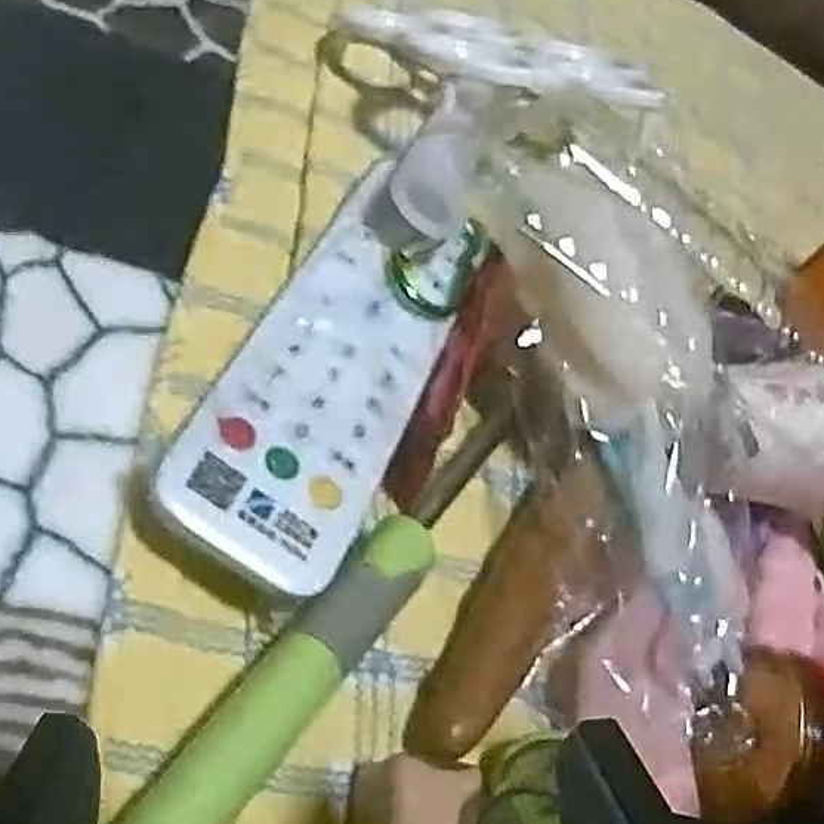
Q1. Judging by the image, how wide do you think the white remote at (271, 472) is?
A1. The true width of the white remote at (271, 472) is 4.2cm.

